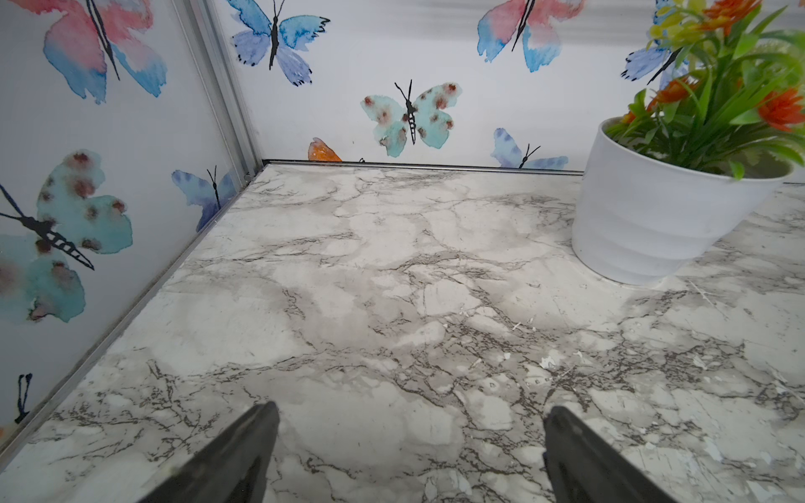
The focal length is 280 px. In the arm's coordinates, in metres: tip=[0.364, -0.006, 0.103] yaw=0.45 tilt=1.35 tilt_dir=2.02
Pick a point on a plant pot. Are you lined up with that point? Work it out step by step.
Plant pot: pixel (655, 210)
Going straight down, the gripper lands at: (402, 494)
Offset right in the picture ≈ 0.193 m
Offset up in the picture ≈ 0.148 m
Picture right, in the arm's axes = (cos(yaw), sin(yaw)) = (cos(0.45), sin(0.45)) = (0.900, 0.435)
Picture up, in the arm's axes = (-sin(yaw), cos(yaw)) = (-0.435, 0.900)
Move = offset right · picture right + offset up · picture up = 0.193 · (0.900, 0.435) + 0.148 · (-0.435, 0.900) = (0.109, 0.217) m
Target = tip + move = (0.364, -0.006) + (0.109, 0.217) = (0.473, 0.211) m
Length of the move = √(0.109² + 0.217²) = 0.243 m
Lined up (within 0.02 m)? 0.243 ≥ 0.02, so no
